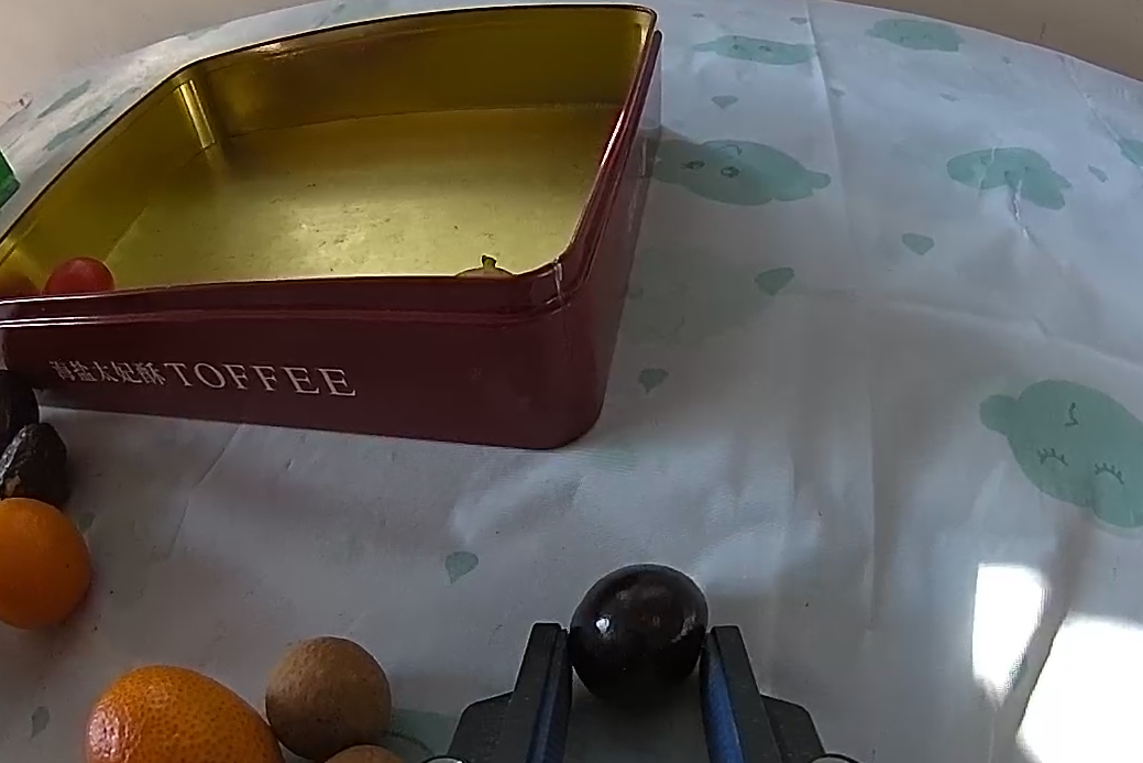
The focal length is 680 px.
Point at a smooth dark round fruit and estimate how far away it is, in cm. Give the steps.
Pixel: (639, 630)
Edge pixels: (608, 700), (666, 566)
Size in the image = √((666 - 608)² + (700 - 566)²) = 146 px
Real size ≈ 2.6 cm
Depth = focal length · real size / size in the image = 680 · 2.6 / 146 = 12.1 cm
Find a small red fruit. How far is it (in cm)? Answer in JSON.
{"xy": [79, 272], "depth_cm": 17.9}
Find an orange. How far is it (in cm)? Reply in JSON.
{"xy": [187, 755], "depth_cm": 8.6}
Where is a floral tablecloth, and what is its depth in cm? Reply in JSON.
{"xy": [1077, 341], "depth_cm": 17.9}
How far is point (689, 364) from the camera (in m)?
0.173
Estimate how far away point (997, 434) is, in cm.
15.9
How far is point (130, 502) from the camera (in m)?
0.153
